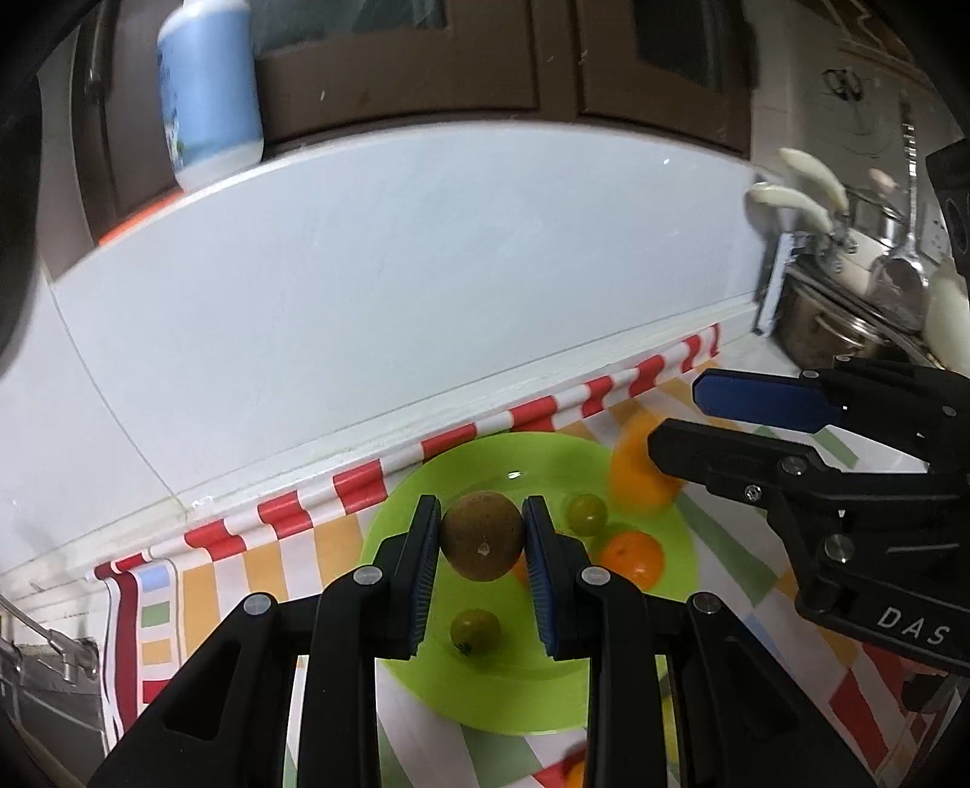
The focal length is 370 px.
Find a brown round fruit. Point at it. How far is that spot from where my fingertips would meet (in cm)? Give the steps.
Where the fingertips would meet: at (480, 508), depth ≈ 13.1 cm
Brown round fruit: at (483, 529), depth ≈ 10.2 cm
Ahead = object depth − fingertip depth = 10.2 − 13.1 = -2.9 cm
Right of the fingertips ≈ 0.1 cm
Down from the fingertips ≈ -0.1 cm
Straight-line distance = √(ahead² + right² + down²) = √((-2.9)² + 0.1² + (-0.1)²) = 2.9 cm
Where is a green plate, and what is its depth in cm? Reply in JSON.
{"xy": [513, 690], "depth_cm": 16.0}
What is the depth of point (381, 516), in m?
0.245
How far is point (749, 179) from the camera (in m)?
0.287
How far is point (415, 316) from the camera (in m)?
0.232
